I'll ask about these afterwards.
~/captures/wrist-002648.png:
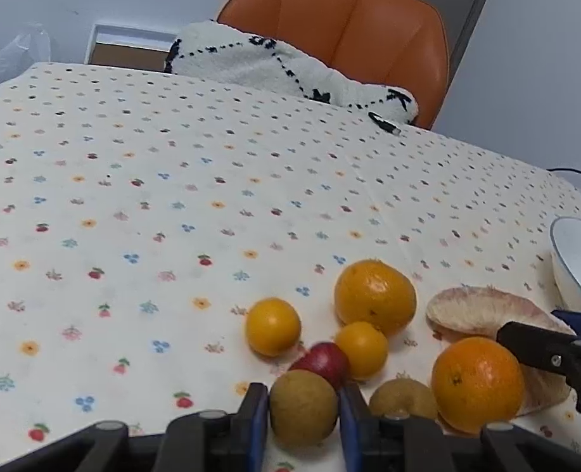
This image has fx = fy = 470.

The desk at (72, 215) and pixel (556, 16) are 153.0 cm apart.
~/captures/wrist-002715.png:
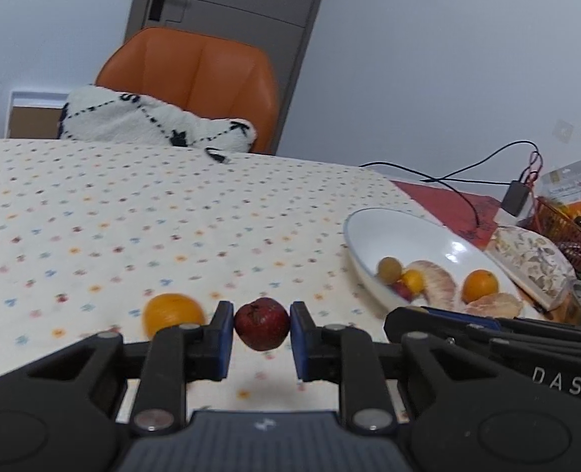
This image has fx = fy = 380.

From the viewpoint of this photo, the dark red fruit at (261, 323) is 13.8 cm away.
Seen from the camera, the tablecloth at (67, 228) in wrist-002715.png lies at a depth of 27.5 cm.
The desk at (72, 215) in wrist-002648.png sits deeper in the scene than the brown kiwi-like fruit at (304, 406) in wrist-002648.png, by 9.4 cm.
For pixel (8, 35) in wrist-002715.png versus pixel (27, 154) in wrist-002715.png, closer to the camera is pixel (27, 154) in wrist-002715.png.
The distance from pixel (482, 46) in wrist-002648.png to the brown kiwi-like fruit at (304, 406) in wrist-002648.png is 178.8 cm.
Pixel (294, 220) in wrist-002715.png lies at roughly 41.3 cm from the camera.
